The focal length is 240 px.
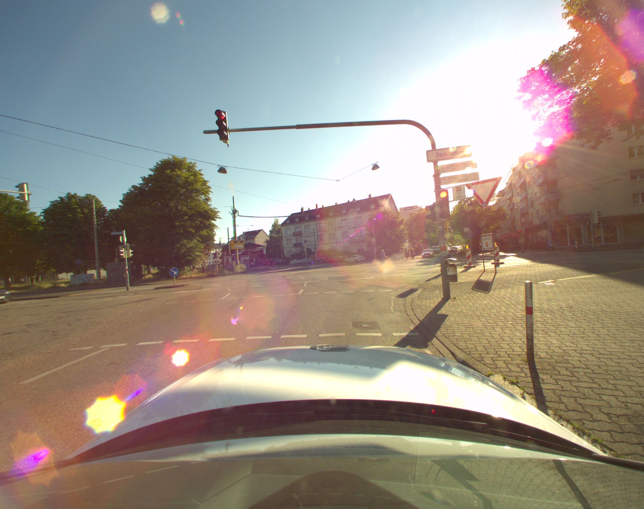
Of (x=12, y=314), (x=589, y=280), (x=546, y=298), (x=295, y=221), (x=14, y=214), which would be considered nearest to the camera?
(x=546, y=298)

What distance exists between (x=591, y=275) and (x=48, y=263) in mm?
62319

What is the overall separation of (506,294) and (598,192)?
38.2 meters

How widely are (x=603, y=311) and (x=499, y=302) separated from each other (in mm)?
1701

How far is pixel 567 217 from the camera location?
3042 centimetres

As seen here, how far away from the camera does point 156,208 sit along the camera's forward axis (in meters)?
28.2

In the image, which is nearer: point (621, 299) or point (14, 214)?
point (621, 299)

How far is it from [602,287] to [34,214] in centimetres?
5859

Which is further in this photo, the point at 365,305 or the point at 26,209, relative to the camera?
the point at 26,209

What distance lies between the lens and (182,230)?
31722 mm

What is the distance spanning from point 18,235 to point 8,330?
44.5 metres

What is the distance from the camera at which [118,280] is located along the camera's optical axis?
29.6 m

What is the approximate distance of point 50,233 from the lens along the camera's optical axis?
32821mm

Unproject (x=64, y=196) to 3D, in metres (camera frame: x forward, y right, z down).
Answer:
(35.73, -38.85, -8.25)

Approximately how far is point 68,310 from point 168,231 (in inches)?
940

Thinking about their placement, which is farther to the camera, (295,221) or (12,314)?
(295,221)

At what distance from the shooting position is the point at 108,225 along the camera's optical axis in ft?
126

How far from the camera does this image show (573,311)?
467 cm

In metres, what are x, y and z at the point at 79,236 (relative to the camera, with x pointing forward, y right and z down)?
(37.55, -38.43, -2.49)

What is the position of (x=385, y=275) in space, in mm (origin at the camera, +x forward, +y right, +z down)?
(13843, 3404, 1291)

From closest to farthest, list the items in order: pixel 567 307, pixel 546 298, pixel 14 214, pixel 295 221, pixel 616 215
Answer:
pixel 567 307, pixel 546 298, pixel 616 215, pixel 14 214, pixel 295 221

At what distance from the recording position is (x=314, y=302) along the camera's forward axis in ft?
25.0

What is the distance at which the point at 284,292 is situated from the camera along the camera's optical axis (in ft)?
33.0
